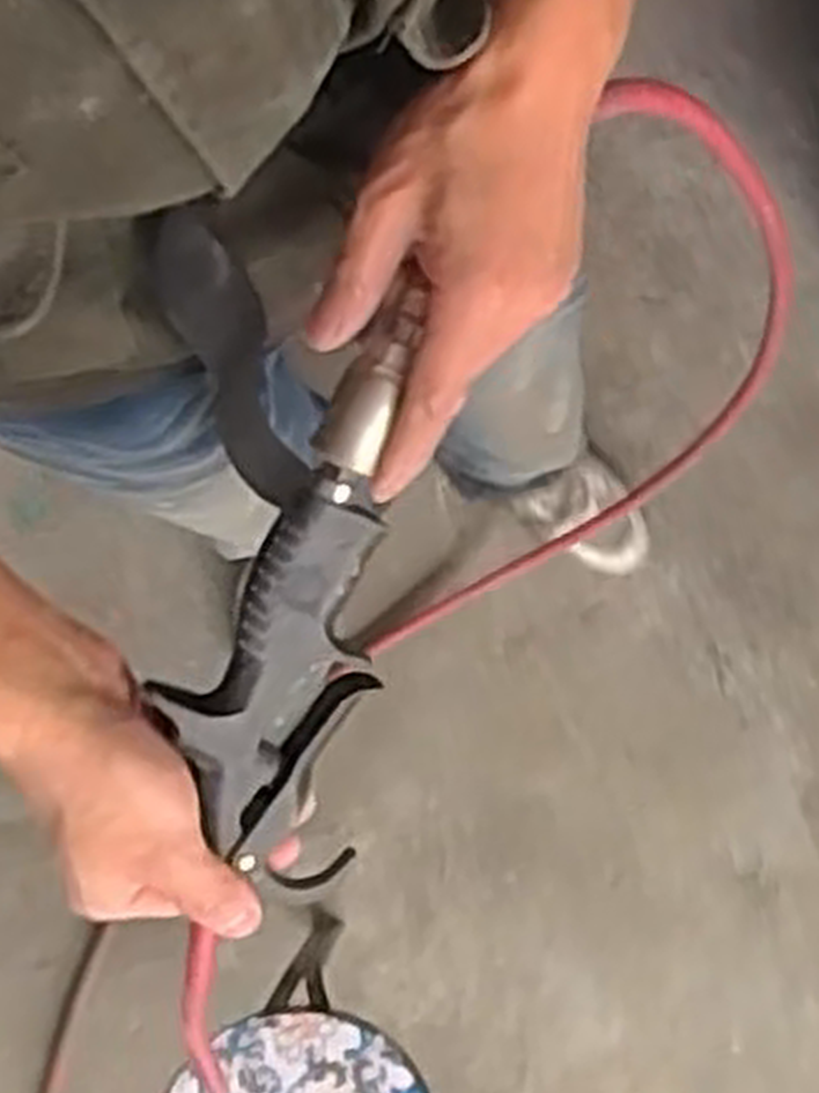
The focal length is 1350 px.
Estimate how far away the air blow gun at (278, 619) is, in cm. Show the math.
Opposite edges: (412, 278), (243, 870)
True span ≈ 22.3 cm
Span in the image = √((412 − 243)² + (870 − 278)²) = 616 px
Depth = focal length × true span ÷ span in the image = 1350 × 22.3 ÷ 616 = 48.9 cm
